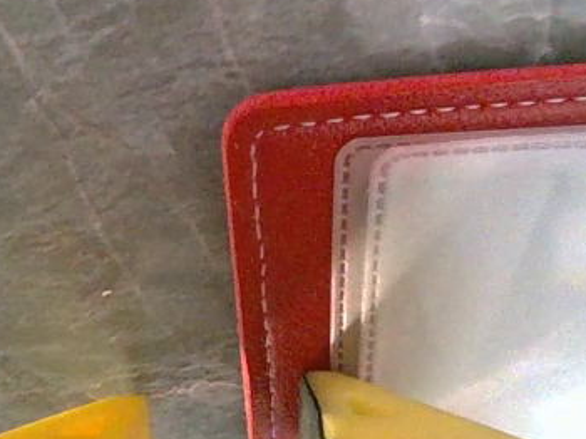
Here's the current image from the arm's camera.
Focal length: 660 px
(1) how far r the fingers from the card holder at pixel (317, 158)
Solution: 4.1 centimeters.
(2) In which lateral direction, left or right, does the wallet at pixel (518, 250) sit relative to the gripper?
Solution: Right.
